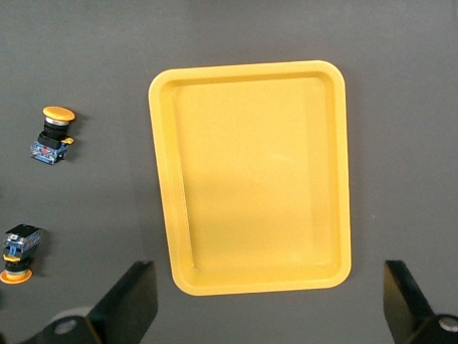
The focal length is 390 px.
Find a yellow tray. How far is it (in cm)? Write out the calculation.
Location: (250, 140)
Edges: (245, 65), (259, 290)
Span in the image = sqrt((259 - 245)**2 + (290 - 65)**2) = 225 px
True span ~ 33.1 cm
Distance = focal length * true span / span in the image = 390 * 33.1 / 225 = 57.4 cm
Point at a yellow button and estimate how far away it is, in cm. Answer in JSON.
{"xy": [56, 113], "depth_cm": 54.0}
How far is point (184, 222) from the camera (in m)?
0.577
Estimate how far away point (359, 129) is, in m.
0.563
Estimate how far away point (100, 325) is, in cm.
11.3
